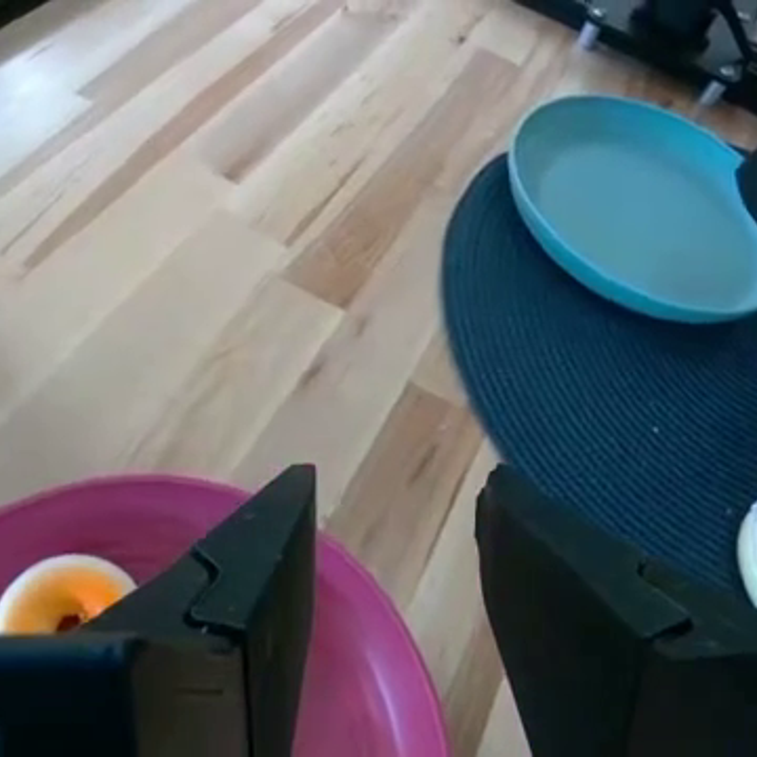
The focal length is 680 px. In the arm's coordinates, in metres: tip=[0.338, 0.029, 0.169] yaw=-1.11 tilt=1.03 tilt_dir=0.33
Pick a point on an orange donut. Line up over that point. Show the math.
Orange donut: pixel (62, 591)
Where the gripper would land: (272, 725)
Error right in the image ~ -0.078 m
Error up in the image ~ 0.034 m
Image right, in the arm's axes = (cos(yaw), sin(yaw)) = (cos(-1.11), sin(-1.11)) = (0.445, -0.896)
Image up, in the arm's axes = (-sin(yaw), cos(yaw)) = (0.896, 0.445)
Move = error right * image right + error up * image up = -0.078 * (0.445, -0.896) + 0.034 * (0.896, 0.445) = (-0.004, 0.085) m
Goal = tip + move = (0.338, 0.029) + (-0.004, 0.085) = (0.334, 0.114) m
Distance to move = sqrt((-0.004)**2 + 0.085**2) = 0.085 m
Lined up before moving (within 0.02 m)? 0.085 >= 0.02, so no
